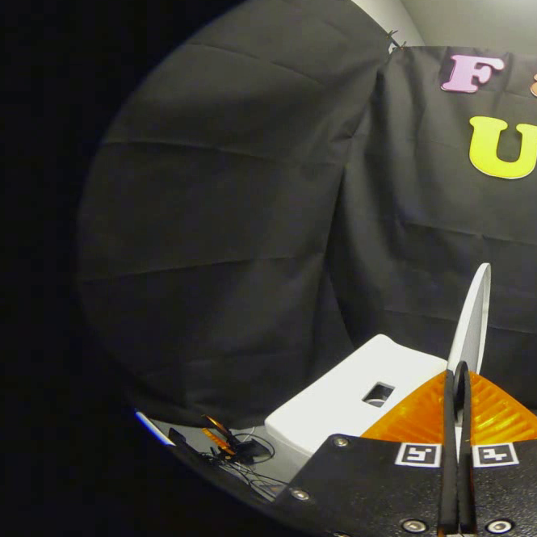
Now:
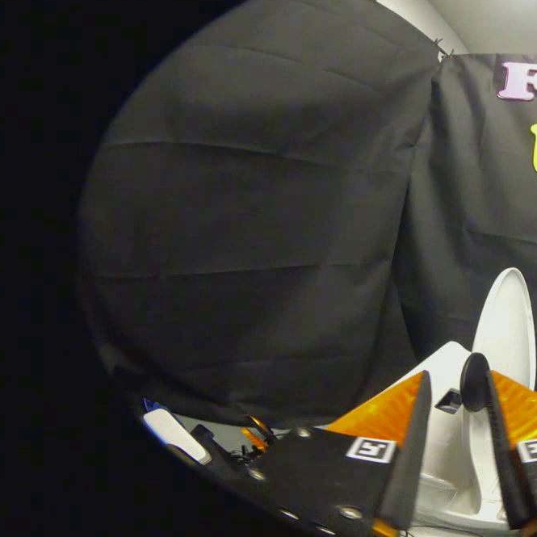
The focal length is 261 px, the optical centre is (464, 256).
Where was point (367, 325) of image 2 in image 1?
[304, 318]
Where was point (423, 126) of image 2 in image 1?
[362, 117]
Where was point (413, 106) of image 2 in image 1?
[354, 97]
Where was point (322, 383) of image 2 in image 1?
[268, 378]
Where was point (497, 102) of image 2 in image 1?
[440, 94]
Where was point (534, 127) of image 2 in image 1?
[474, 119]
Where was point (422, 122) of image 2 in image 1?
[362, 113]
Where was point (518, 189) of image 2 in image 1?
[452, 180]
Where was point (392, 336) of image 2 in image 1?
[329, 329]
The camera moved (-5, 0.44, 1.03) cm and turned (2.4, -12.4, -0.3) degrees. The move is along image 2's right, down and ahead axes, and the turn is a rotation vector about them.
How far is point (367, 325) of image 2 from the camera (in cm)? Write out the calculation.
In image 1: (304, 318)
Lens distortion: too large to triangulate
Estimated depth ≈ 94.0 cm
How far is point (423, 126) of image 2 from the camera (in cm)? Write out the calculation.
In image 1: (362, 117)
Lens distortion: too large to triangulate
Estimated depth ≈ 101.9 cm
